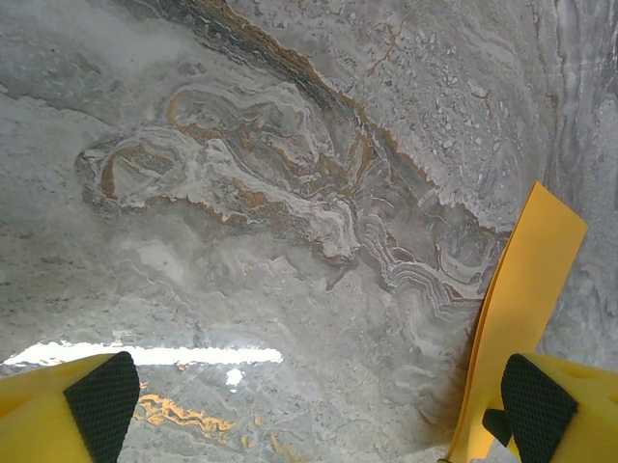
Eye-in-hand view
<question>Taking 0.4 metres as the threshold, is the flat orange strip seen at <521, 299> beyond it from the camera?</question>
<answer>no</answer>
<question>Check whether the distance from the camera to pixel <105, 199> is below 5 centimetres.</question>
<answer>no</answer>
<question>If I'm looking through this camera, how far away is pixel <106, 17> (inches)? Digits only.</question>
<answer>3.7</answer>
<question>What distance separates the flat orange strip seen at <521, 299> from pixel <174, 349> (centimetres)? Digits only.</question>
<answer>22.3</answer>
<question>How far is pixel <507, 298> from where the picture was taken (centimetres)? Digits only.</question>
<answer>24.0</answer>
